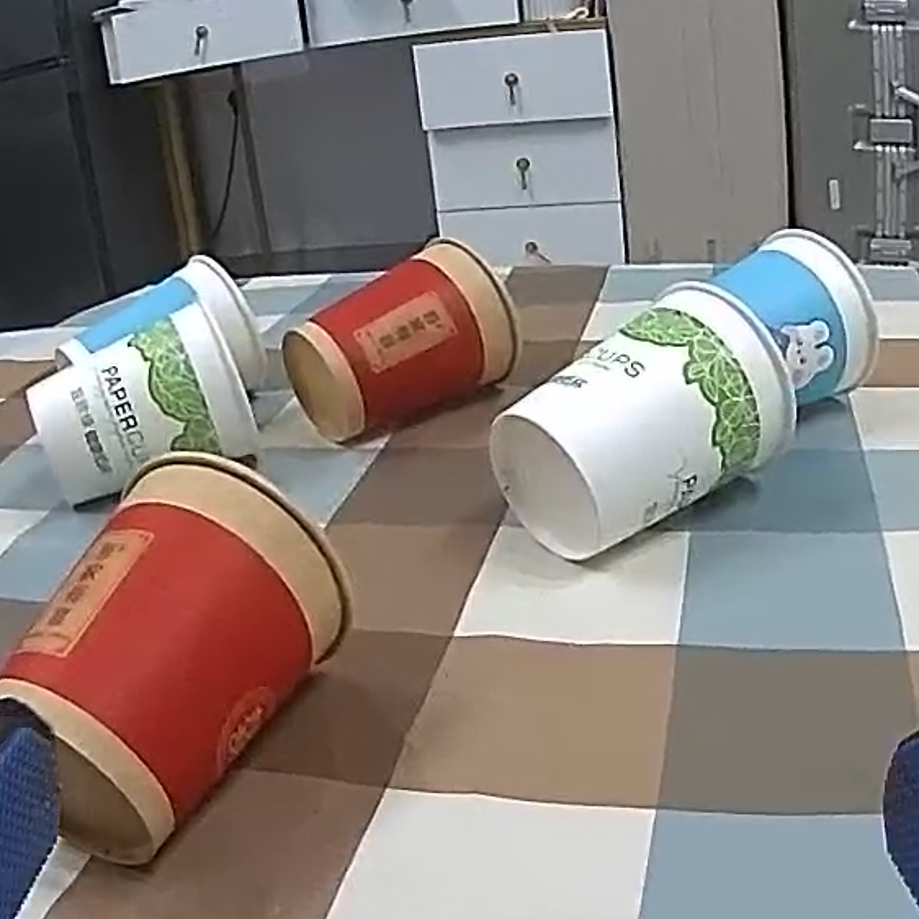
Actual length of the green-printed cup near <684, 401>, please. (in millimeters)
My estimate is 103 mm.
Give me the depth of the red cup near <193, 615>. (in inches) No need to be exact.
The camera is 9 in from the red cup near <193, 615>.
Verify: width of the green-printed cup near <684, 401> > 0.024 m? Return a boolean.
true
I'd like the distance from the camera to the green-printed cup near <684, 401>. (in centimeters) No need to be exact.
About 31 cm.
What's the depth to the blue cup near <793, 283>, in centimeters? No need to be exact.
It's 38 cm away.
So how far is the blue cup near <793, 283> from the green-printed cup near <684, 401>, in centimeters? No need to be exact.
It's about 11 cm.
